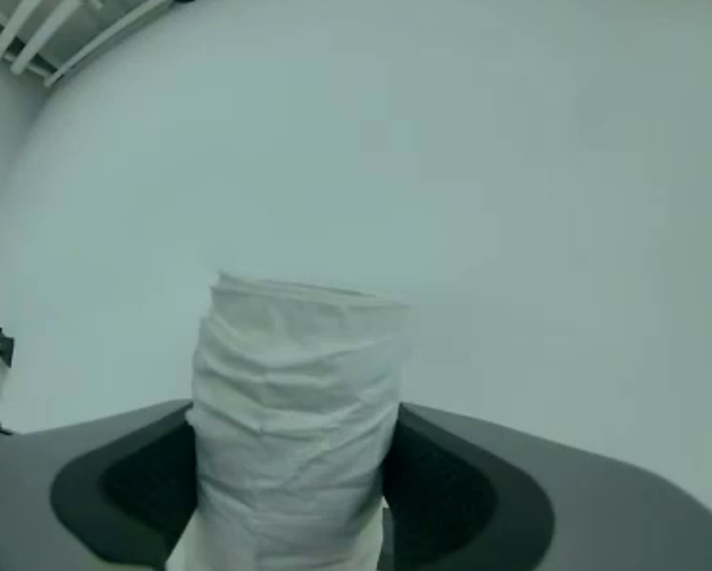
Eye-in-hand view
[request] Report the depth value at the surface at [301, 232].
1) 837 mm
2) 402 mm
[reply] 2)
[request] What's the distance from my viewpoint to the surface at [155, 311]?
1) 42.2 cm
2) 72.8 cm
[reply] 1)
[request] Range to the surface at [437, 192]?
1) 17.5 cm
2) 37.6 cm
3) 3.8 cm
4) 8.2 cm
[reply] 2)
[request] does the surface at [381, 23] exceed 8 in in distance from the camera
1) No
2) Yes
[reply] 2)
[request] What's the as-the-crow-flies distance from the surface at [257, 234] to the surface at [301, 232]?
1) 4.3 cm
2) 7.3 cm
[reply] 2)
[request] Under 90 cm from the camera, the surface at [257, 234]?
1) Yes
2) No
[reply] 1)
